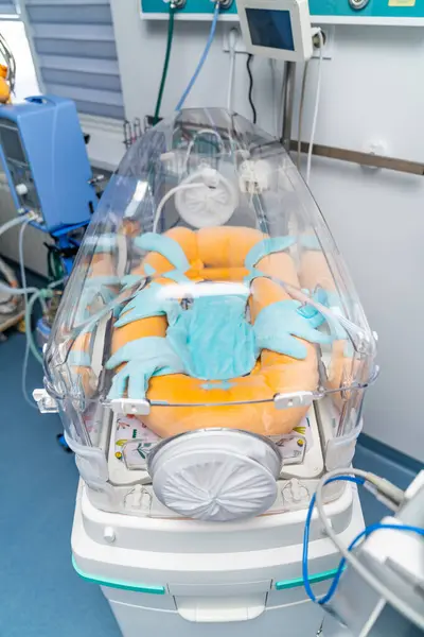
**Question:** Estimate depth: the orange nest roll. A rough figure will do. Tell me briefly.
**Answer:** The orange nest roll sits about 1020 mm away.

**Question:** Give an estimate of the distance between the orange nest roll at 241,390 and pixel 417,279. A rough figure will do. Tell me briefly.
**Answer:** ~631 mm

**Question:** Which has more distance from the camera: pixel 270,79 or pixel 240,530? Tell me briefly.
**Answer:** Pixel 270,79 is farther.

